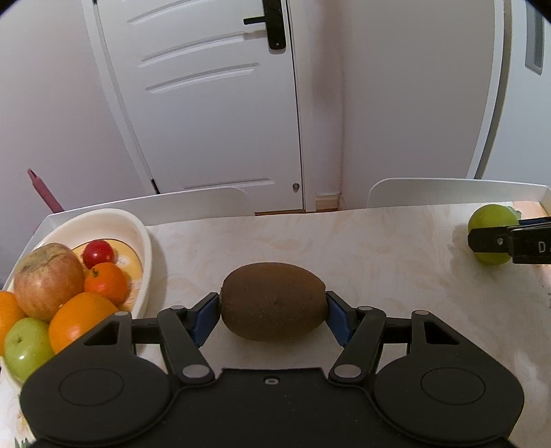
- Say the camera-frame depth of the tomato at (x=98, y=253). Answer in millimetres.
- 189mm.
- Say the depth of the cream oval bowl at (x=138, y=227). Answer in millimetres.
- 196mm.
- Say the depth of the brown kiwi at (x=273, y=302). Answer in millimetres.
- 127mm.
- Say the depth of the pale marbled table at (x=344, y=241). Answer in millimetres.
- 205mm.
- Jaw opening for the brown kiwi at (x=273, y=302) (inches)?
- 2.3in.
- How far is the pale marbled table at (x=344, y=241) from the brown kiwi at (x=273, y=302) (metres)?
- 0.102m.
